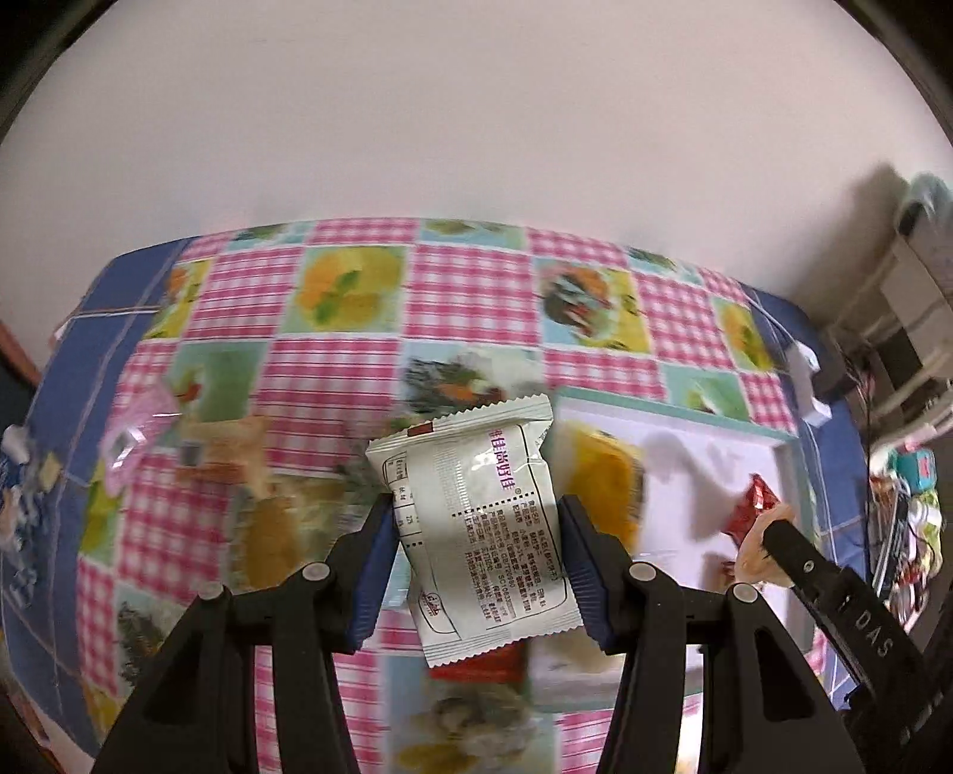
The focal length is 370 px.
- How wide does the hand have to open to take the white snack packet at (480, 530) in inches? Just the number.
= 1.9
- In three-dimensional space, how far apart are the white snack packet at (480, 530) and the desk at (358, 286) in inches? Just the number.
= 11.8
- Report the depth value at the white snack packet at (480, 530). I need it in inches. Just the number.
= 4.1
- Looking at this photo, what's the depth of the white tray at (703, 453) in inches? Just the number.
= 11.4
- Guess how far the desk at (358, 286) is from the lens. I need it in inches. Just the number.
= 13.1
